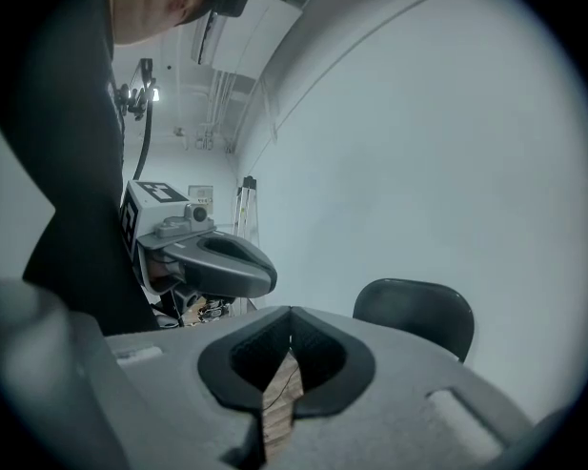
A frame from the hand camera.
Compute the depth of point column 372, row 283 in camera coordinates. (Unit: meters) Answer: 0.529 meters.
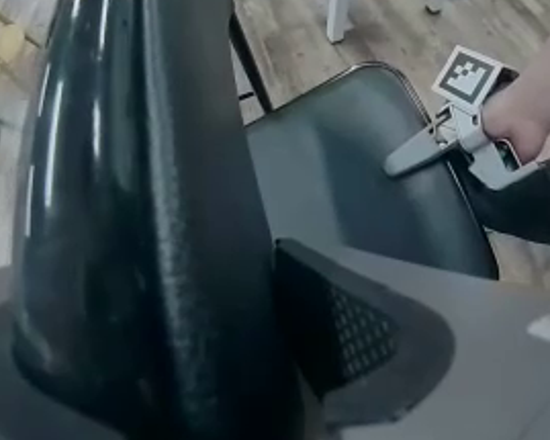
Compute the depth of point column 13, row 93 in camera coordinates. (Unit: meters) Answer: 1.080 meters.
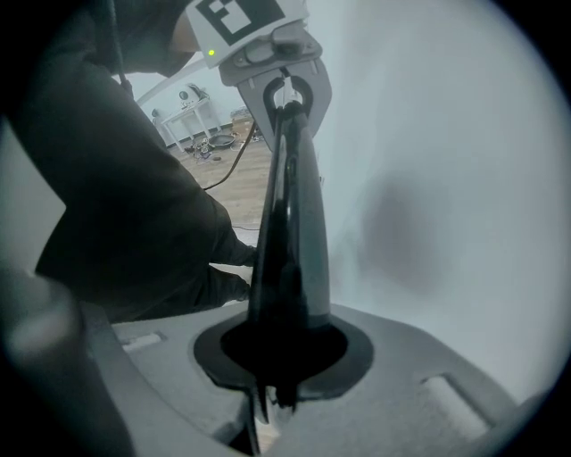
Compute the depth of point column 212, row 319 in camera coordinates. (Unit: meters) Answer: 0.065 meters.
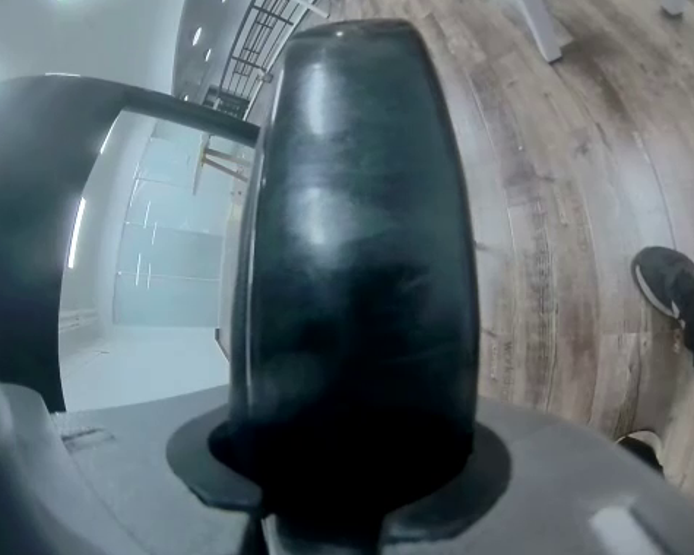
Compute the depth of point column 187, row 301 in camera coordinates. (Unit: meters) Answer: 3.961 meters.
